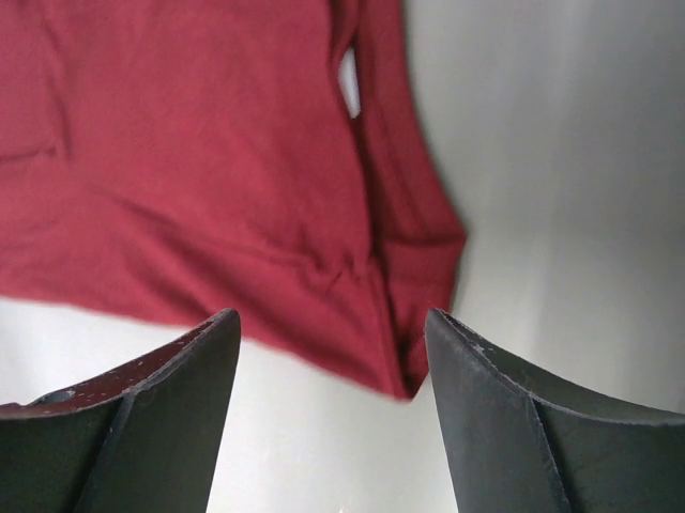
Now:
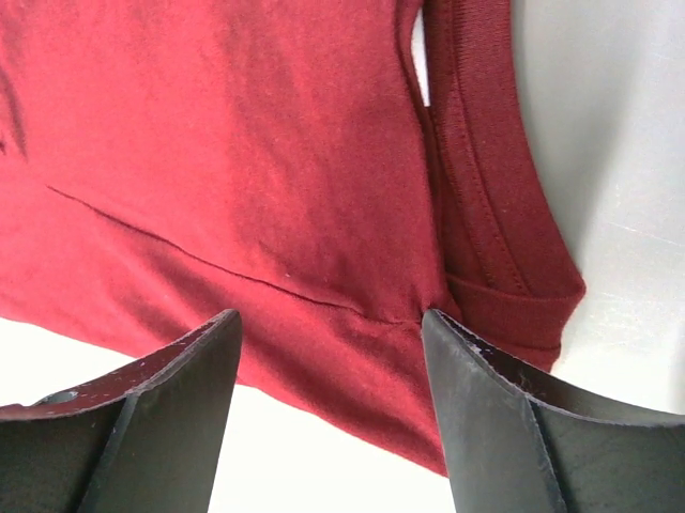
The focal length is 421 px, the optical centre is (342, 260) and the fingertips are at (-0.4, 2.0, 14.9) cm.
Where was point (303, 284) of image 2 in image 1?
[275, 249]
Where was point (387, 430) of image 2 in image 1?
[341, 362]
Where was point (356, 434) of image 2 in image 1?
[317, 367]
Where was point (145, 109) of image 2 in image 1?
[165, 121]
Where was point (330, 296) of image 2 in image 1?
[294, 257]
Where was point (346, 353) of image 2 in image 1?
[308, 301]
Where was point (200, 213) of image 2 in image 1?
[201, 198]
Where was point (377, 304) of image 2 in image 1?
[327, 260]
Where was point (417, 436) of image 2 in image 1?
[364, 367]
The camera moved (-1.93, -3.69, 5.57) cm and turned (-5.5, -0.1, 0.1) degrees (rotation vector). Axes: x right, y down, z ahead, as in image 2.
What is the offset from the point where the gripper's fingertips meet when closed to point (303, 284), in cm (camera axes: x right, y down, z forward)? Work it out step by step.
In image 1: (275, 249)
Lens distortion: small
Without the rotation = (275, 249) rotated by (5.5, 0.1, -0.1) degrees = (275, 208)
Disparity in y = 208 - 284 = -76 px
Pixels from centre = 208 - 260 = -52 px
Depth = (focal length * move down - pixels from centre * move ahead) / disparity = (421 * (-3.69) - (-52) * 5.57) / (-76) = (-1553.49 - (-289.64)) / (-76) = -1263.85 / (-76) = 16.6 cm
Right of the camera = (x - centre x) * depth / focal length = (303 - 342) * 16.6 / 421 = -1.5 cm
Down from the camera = (y - centre y) * depth / focal length = (284 - 260) * 16.6 / 421 = 0.9 cm
Offset = (right, down, depth) - fingertips = (-1.5, 0.9, 16.6) - (-0.4, 2.0, 14.9) = (-1.1, -1.1, 1.7) cm
Is that point where the fingertips would close? no
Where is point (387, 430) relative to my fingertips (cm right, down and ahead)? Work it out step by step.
In image 1: (341, 362)
Lens distortion: small
Without the rotation = (341, 362) rotated by (5.5, 0.1, -0.1) degrees = (342, 320)
Disparity in y = 320 - 430 = -110 px
Pixels from centre = 320 - 260 = 60 px
Depth = (focal length * move down - pixels from centre * move ahead) / disparity = (421 * (-3.69) - 60 * 5.57) / (-110) = (-1553.49 - 334.2) / (-110) = -1887.69 / (-110) = 17.2 cm
Right of the camera = (x - centre x) * depth / focal length = (387 - 342) * 17.2 / 421 = 1.8 cm
Down from the camera = (y - centre y) * depth / focal length = (430 - 260) * 17.2 / 421 = 6.9 cm
Offset = (right, down, depth) - fingertips = (1.8, 6.9, 17.2) - (-0.4, 2.0, 14.9) = (2.2, 4.9, 2.3) cm
Is that point where the fingertips would close? no
